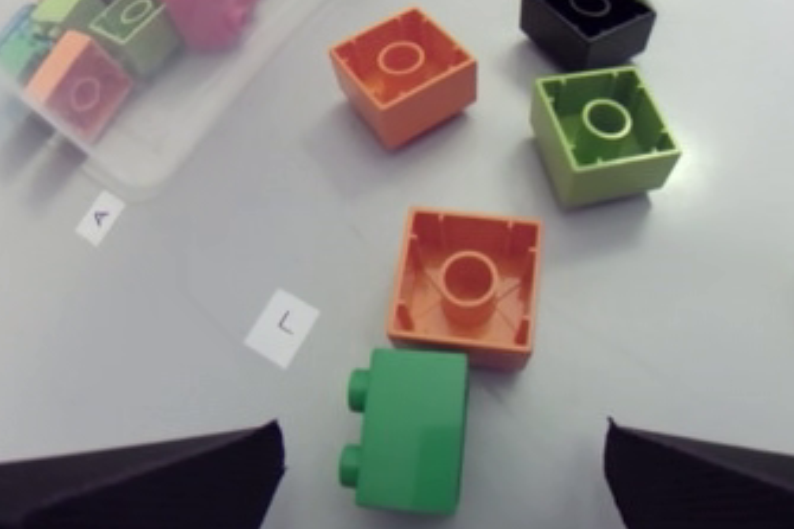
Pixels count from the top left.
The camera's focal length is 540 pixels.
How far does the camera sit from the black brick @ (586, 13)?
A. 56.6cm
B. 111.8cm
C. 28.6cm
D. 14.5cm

D.

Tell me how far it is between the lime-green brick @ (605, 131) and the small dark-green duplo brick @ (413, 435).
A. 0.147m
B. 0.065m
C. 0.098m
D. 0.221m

C.

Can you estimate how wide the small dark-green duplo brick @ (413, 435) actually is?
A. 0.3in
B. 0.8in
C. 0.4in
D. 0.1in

B.

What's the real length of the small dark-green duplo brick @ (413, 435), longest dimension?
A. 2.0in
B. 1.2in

B.

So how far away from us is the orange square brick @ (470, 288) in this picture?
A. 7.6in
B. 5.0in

B.

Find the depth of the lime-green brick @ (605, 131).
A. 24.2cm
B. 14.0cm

B.

